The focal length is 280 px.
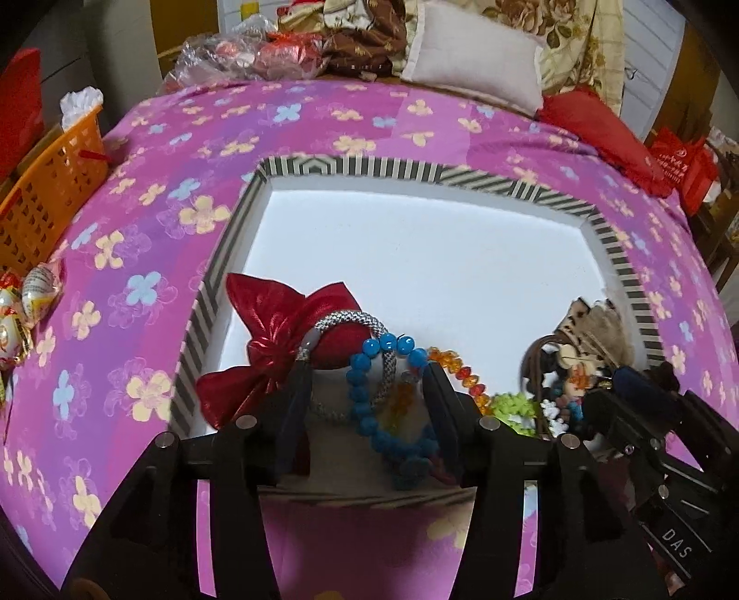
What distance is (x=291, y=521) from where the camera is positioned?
0.361ft

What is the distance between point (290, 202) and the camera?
0.727ft

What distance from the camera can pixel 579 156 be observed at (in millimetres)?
374

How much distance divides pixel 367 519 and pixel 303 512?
0.033m

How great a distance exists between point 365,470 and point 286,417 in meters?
0.073

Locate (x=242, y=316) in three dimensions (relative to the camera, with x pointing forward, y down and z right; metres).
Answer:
(0.137, 0.007, -0.064)

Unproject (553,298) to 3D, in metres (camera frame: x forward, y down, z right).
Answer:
(0.189, -0.003, 0.147)

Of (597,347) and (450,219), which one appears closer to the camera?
(597,347)

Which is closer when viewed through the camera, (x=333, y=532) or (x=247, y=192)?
(x=333, y=532)

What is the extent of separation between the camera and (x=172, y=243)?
0.649ft

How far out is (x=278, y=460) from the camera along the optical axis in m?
0.069

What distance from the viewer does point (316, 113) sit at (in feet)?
1.104

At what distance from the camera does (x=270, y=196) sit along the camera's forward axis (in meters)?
0.225

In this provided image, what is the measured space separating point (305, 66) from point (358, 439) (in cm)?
75.9

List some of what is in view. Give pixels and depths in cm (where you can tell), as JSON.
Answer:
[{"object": "blue bead bracelet", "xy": [369, 393]}, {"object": "striped-rimmed white tray", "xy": [470, 177], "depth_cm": 21.2}, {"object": "striped tray", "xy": [429, 258], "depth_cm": 19.9}, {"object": "floral bedspread", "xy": [138, 230], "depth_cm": 19.9}]

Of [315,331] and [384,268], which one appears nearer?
[315,331]

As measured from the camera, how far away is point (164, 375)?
0.474 ft

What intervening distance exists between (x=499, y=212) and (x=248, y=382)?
0.796 feet
